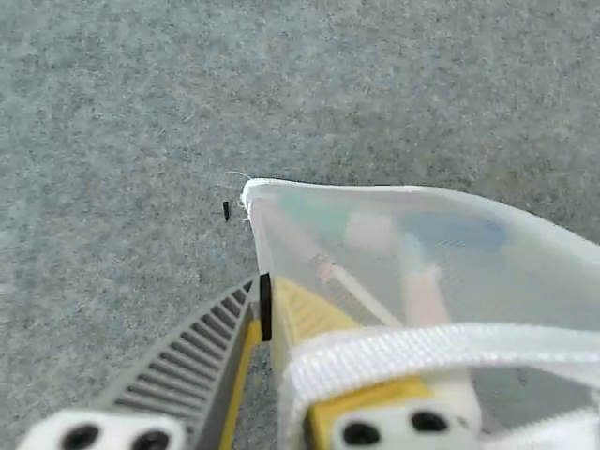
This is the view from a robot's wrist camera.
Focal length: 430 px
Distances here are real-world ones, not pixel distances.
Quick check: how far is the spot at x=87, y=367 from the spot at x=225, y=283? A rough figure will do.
0.09 metres
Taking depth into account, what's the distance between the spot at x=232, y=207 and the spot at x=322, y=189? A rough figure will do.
0.06 metres
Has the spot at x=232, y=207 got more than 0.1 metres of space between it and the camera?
Yes
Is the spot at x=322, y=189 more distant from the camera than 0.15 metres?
Yes
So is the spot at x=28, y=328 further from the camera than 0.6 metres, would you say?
No
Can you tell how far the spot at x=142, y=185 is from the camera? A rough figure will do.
0.25 metres
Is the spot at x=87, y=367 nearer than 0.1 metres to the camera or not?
No
